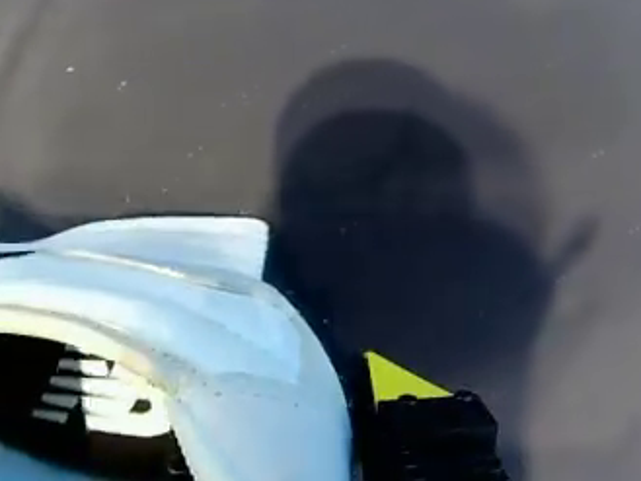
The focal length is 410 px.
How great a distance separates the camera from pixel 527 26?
13.4 centimetres

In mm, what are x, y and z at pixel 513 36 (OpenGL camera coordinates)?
(77, 80, -136)

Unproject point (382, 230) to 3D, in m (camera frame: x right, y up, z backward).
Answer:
(0.023, 0.003, -0.149)

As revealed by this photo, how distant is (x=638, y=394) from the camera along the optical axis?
0.143m

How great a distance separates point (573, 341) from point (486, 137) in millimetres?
92

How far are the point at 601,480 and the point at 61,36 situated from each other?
352 millimetres

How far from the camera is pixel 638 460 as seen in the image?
0.145 metres

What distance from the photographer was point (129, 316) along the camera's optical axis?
0.077 meters

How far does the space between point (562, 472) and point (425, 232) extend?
139 millimetres

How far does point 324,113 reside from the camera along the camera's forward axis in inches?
5.78

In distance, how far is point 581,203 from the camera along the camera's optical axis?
0.456ft

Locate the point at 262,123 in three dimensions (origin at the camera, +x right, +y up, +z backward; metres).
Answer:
(-0.022, 0.044, -0.150)

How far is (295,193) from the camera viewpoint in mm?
151

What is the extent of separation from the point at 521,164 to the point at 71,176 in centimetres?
19.0

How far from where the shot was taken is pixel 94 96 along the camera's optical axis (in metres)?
0.157

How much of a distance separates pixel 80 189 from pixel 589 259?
21.8 cm

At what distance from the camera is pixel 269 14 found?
5.72 inches

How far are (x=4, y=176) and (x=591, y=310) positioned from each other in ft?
0.928
